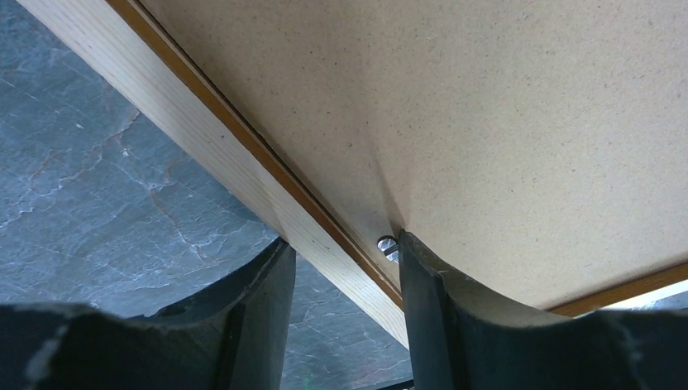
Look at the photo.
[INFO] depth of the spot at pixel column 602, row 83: 12 centimetres
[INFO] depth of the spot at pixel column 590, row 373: 4 centimetres
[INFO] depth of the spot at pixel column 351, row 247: 16 centimetres
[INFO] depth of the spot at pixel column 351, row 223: 16 centimetres
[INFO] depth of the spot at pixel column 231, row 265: 17 centimetres
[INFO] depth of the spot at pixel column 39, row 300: 17 centimetres
